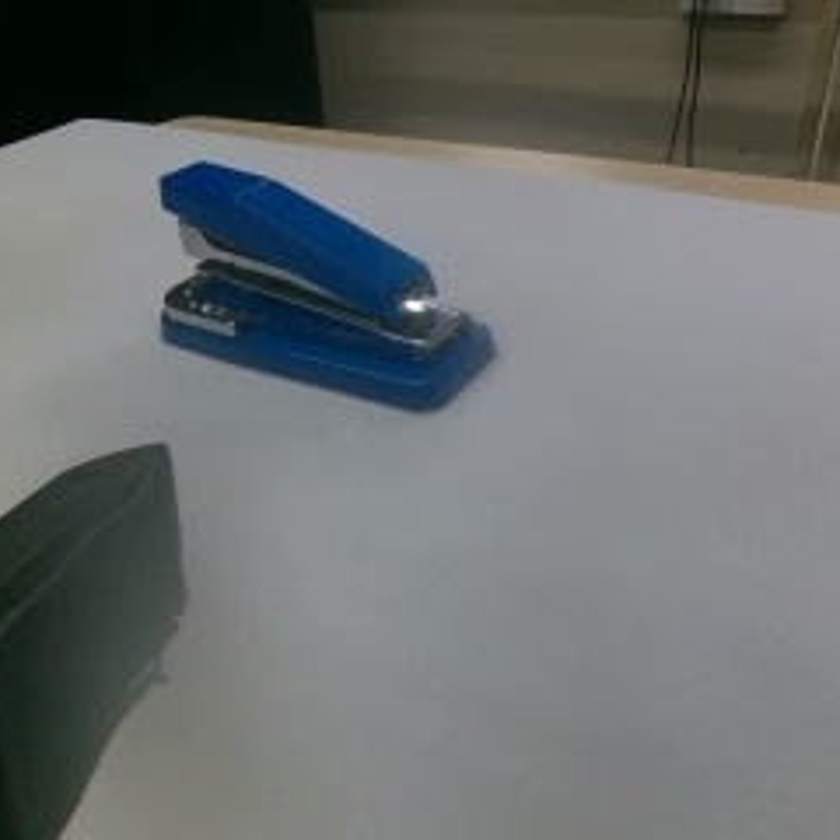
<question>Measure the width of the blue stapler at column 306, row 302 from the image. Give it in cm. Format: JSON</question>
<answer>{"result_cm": 5.8}</answer>
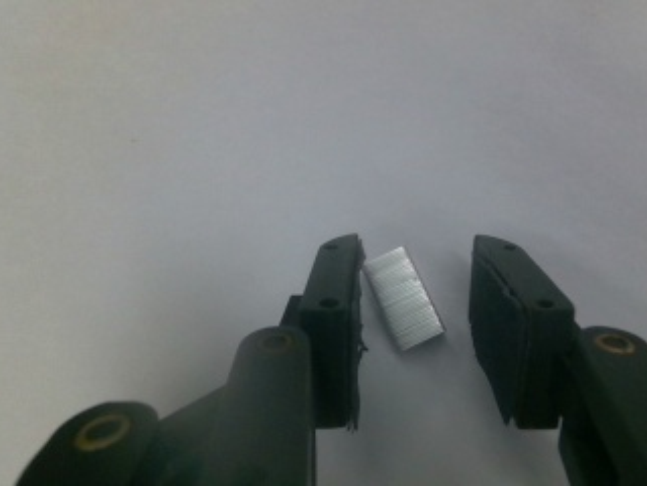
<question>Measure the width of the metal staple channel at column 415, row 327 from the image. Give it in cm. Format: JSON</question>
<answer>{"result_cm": 1.2}</answer>
